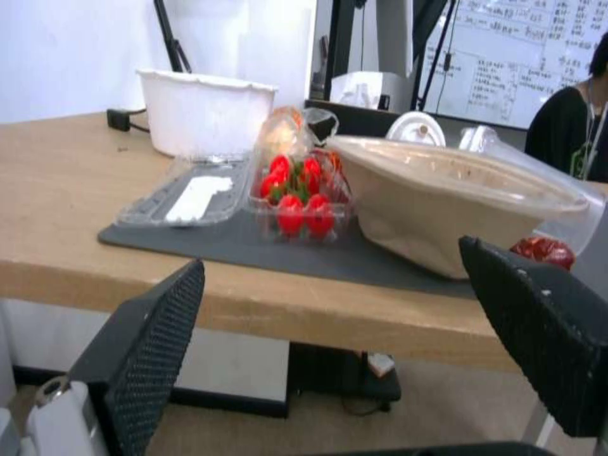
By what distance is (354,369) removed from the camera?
1.194 metres

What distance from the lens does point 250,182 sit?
11.10 inches

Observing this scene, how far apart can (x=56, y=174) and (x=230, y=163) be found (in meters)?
0.208

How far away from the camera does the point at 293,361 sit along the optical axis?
3.876ft

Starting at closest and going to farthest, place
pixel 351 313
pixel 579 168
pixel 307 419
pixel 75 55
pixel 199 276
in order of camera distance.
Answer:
pixel 199 276
pixel 351 313
pixel 75 55
pixel 307 419
pixel 579 168

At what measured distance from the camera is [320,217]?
10.28 inches

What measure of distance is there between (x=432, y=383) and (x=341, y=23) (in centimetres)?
111.8

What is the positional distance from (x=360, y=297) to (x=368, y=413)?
1047mm

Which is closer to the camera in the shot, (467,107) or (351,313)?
(351,313)

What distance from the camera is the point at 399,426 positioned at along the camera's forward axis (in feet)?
3.655

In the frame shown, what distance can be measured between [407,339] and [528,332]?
0.408ft

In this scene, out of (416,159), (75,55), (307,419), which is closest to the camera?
(416,159)

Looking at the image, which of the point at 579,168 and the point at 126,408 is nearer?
the point at 126,408

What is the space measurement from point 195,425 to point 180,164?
31.81 inches

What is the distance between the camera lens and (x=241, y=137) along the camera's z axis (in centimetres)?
47.3

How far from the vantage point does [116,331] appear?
0.078m

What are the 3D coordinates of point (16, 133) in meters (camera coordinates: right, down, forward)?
(-0.447, -0.118, 0.464)

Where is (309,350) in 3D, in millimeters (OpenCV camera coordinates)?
(11, 344, 1234)

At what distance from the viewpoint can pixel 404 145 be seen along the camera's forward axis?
0.346m

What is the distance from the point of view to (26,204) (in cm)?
26.8

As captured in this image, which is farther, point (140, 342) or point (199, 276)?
point (199, 276)

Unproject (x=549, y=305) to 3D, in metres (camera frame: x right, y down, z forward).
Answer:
(0.061, 0.013, 0.077)

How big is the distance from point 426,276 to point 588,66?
325.3 centimetres
